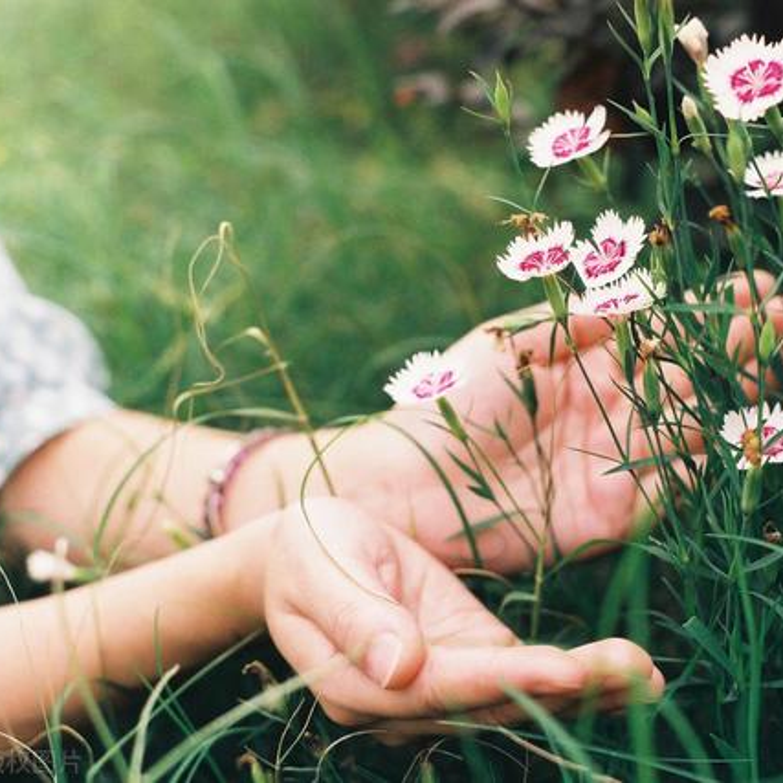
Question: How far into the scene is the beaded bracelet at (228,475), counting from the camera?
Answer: 758 millimeters

